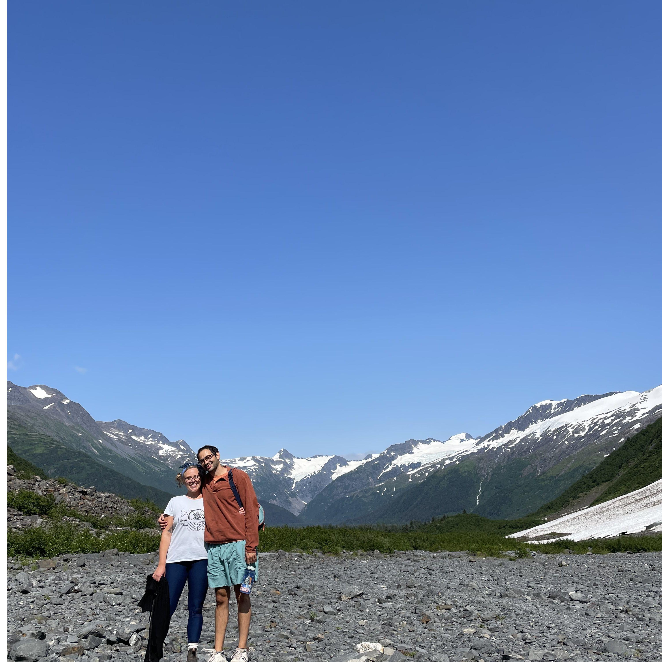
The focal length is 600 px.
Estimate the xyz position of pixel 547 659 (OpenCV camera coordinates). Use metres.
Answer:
(3.50, 5.32, 9.34)

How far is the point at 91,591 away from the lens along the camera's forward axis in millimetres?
15149

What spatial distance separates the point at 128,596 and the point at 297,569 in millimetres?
8582

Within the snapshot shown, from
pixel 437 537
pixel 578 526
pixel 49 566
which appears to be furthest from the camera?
pixel 578 526

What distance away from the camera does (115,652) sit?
32.1 ft

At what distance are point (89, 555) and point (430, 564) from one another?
1416 cm

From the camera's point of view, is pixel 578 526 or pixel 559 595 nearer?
pixel 559 595

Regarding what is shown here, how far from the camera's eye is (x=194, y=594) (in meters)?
8.67

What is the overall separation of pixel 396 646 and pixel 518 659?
2003 mm

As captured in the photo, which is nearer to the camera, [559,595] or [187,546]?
[187,546]

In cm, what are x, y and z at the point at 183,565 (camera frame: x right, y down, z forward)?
(-219, 349, 874)

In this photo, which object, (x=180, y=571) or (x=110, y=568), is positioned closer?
(x=180, y=571)

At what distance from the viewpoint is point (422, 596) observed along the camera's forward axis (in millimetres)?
15451

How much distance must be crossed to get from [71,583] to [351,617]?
26.8 feet

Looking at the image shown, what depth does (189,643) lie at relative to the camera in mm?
8522

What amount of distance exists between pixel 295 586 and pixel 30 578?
7508 millimetres

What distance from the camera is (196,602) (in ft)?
28.4

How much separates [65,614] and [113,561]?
9.73 metres

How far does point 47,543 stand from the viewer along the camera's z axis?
78.2 ft

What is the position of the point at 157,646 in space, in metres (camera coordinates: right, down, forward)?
(-2.47, 4.49, 8.31)

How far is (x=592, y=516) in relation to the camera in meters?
59.1

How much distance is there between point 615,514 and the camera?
2057 inches

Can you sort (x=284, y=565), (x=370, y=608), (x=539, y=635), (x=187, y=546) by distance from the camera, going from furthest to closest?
(x=284, y=565), (x=370, y=608), (x=539, y=635), (x=187, y=546)
